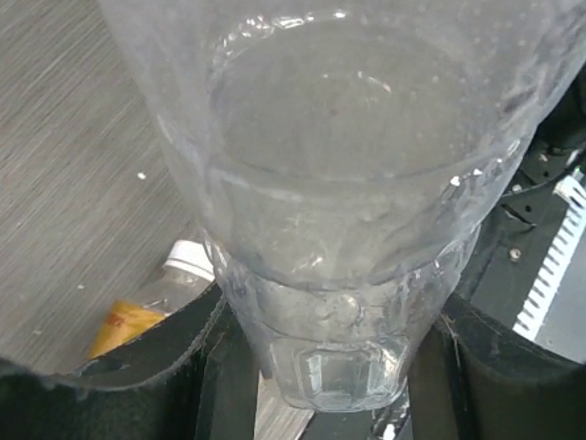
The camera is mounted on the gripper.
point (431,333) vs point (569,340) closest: point (431,333)
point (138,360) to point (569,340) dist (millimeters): 434
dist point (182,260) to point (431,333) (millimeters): 235
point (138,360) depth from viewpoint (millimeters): 81
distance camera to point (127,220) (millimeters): 350
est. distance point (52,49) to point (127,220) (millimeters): 127
